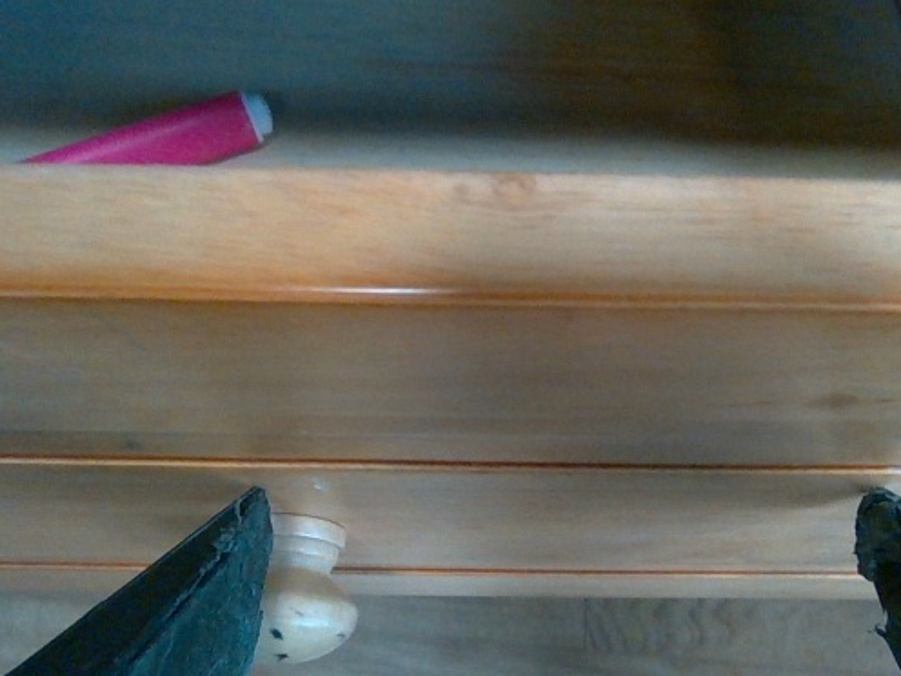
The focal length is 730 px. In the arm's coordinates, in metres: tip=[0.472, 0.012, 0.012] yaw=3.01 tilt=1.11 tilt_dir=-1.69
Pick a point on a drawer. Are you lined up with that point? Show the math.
Drawer: pixel (495, 353)
Spot straight below the gripper: (549, 506)
Error right in the image ≈ -0.007 m
Error up in the image ≈ -0.001 m
Image right, in the arm's axes = (cos(yaw), sin(yaw)) = (cos(3.01), sin(3.01)) = (-0.991, 0.131)
Image up, in the arm's axes = (-sin(yaw), cos(yaw)) = (-0.131, -0.991)
Move = error right * image right + error up * image up = -0.007 * (-0.991, 0.131) + (-0.001) * (-0.131, -0.991) = (0.007, 0.000) m
New position = tip + move = (0.472, 0.012) + (0.007, 0.000) = (0.479, 0.012) m
Length of the move = sqrt(0.007^2 + 0.000^2) = 0.007 m
Lined up (within 0.02 m)? 0.007 < 0.02, so yes
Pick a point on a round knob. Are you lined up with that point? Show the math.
Round knob: pixel (302, 591)
Spot straight below the gripper: (549, 506)
Error right in the image ≈ -0.034 m
Error up in the image ≈ -0.010 m
Image right, in the arm's axes = (cos(yaw), sin(yaw)) = (cos(3.01), sin(3.01)) = (-0.991, 0.131)
Image up, in the arm's axes = (-sin(yaw), cos(yaw)) = (-0.131, -0.991)
Move = error right * image right + error up * image up = -0.034 * (-0.991, 0.131) + (-0.010) * (-0.131, -0.991) = (0.035, 0.005) m
New position = tip + move = (0.472, 0.012) + (0.035, 0.005) = (0.507, 0.017) m
Length of the move = sqrt(0.035^2 + 0.005^2) = 0.035 m
Lined up (within 0.02 m)? 0.035 >= 0.02, so no
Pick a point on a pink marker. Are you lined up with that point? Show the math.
Pink marker: pixel (158, 133)
Spot straight below the gripper: (549, 506)
Error right in the image ≈ -0.100 m
Error up in the image ≈ 0.118 m
Image right, in the arm's axes = (cos(yaw), sin(yaw)) = (cos(3.01), sin(3.01)) = (-0.991, 0.131)
Image up, in the arm's axes = (-sin(yaw), cos(yaw)) = (-0.131, -0.991)
Move = error right * image right + error up * image up = -0.100 * (-0.991, 0.131) + 0.118 * (-0.131, -0.991) = (0.084, -0.130) m
New position = tip + move = (0.472, 0.012) + (0.084, -0.130) = (0.556, -0.118) m
Length of the move = sqrt(0.084^2 + (-0.130)^2) = 0.155 m
Lined up (within 0.02 m)? 0.155 >= 0.02, so no
